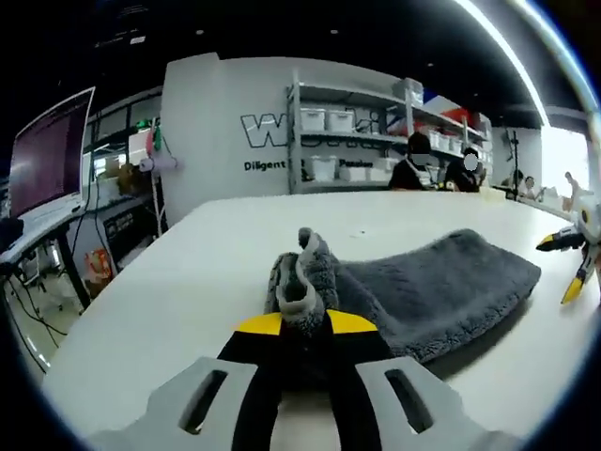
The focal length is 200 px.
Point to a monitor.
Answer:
[49, 150]

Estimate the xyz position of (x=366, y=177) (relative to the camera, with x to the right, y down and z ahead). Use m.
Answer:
(0.761, -0.585, 2.283)

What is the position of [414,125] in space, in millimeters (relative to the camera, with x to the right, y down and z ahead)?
(1966, -1774, 2817)

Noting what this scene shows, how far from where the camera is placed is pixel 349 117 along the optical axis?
1.926 m

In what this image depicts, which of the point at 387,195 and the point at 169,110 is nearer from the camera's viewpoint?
the point at 387,195

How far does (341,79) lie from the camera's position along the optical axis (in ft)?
7.658

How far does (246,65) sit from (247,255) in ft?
9.217

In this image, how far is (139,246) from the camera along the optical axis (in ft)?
5.127

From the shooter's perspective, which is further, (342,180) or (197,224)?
(342,180)

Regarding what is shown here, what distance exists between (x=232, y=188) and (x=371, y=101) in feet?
7.112

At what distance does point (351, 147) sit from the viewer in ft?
8.751

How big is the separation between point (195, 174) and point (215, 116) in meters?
0.771

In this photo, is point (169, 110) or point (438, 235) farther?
point (169, 110)

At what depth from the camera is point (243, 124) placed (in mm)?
2216

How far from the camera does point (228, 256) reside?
318 millimetres

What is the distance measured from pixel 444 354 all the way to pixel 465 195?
1431 mm

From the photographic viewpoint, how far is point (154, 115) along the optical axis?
2114 mm

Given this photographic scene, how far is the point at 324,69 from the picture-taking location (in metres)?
2.236
